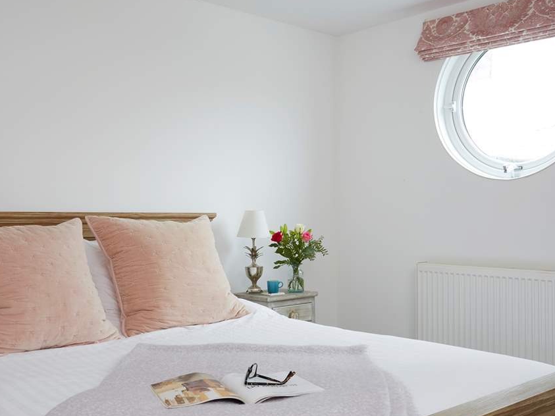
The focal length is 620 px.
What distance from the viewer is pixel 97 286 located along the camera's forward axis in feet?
8.45

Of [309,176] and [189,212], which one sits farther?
[309,176]

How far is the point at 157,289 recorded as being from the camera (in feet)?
8.23

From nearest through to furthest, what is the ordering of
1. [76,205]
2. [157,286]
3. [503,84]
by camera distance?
[157,286] < [76,205] < [503,84]

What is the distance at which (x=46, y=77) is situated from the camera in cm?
292

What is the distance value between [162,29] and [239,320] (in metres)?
1.66

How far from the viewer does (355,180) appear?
163 inches

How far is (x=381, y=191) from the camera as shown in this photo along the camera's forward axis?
158 inches

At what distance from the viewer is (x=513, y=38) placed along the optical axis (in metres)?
3.31

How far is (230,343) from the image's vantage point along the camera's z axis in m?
2.10

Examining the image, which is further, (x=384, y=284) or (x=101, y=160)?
(x=384, y=284)

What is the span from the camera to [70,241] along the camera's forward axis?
240 centimetres

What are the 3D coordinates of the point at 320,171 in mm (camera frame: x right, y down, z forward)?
(285, -244, 4181)

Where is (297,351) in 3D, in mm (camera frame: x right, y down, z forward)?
(66, 465, 2022)

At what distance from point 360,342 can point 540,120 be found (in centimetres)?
188

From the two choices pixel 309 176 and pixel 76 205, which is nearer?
pixel 76 205

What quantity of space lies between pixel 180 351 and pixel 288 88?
2.35 meters

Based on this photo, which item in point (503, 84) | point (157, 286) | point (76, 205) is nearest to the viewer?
point (157, 286)

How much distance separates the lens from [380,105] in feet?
13.1

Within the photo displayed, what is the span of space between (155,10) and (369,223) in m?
1.86

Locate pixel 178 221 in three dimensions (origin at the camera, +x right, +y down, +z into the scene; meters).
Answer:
(-0.53, 0.07, 3.34)

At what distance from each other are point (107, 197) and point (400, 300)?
189cm

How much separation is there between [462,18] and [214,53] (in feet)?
4.60
